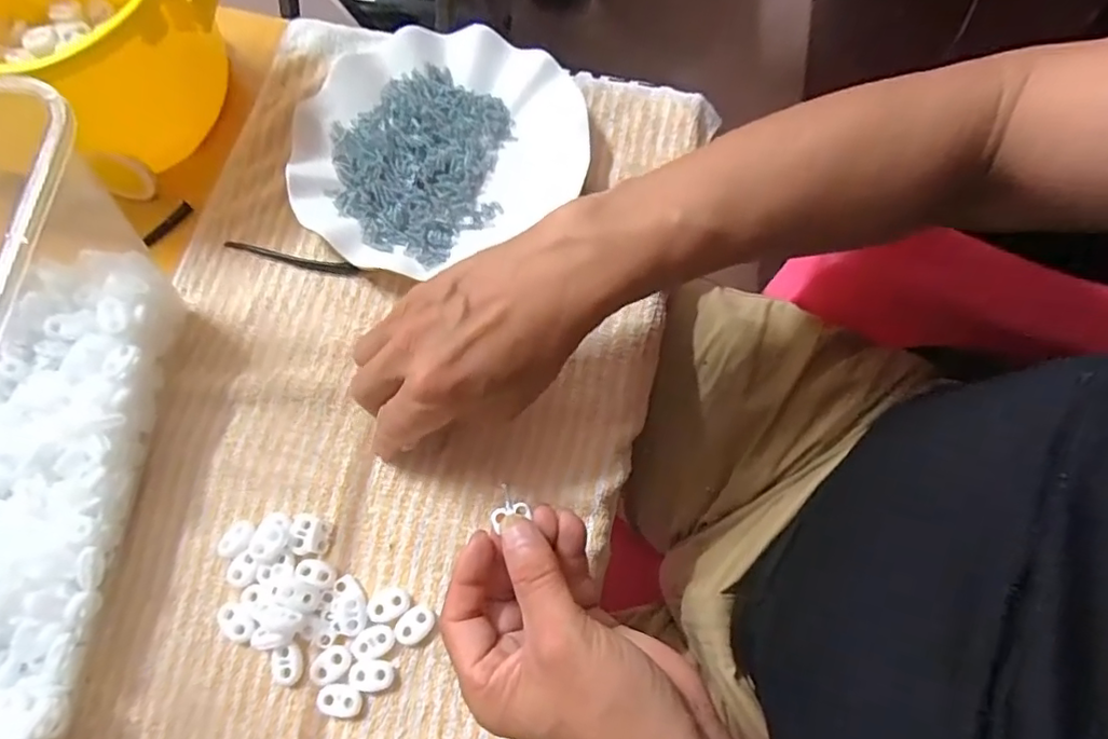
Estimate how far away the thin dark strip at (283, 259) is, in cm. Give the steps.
Endpoints: (225, 247), (360, 273)
Physical span ≈ 8.7 cm
Span in the image = √((360 − 225)² + (273 − 247)²) = 137 px
Focal length ≈ 610 px
Depth = focal length × physical span ÷ span in the image = 610 × 8.7 ÷ 137 = 38.7 cm
